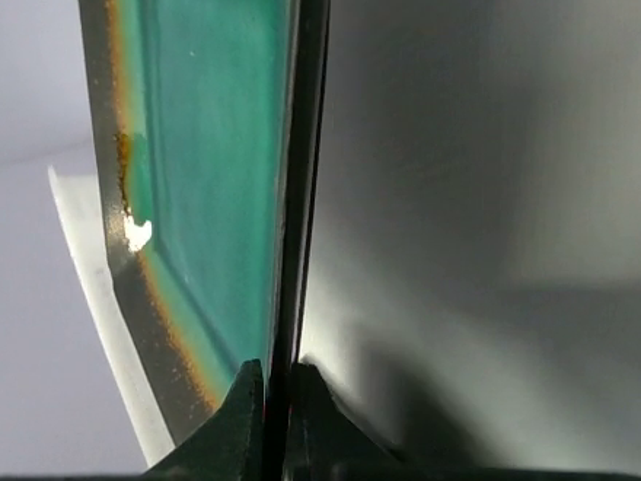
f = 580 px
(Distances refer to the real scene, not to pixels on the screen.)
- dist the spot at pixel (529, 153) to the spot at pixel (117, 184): 0.190 meters
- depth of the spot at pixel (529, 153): 0.130 meters
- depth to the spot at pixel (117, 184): 0.260 meters
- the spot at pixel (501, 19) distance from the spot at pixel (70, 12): 0.449 meters
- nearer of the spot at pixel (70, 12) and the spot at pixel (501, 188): the spot at pixel (501, 188)
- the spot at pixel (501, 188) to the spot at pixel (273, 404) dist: 0.076 meters
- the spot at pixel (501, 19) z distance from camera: 0.127 meters
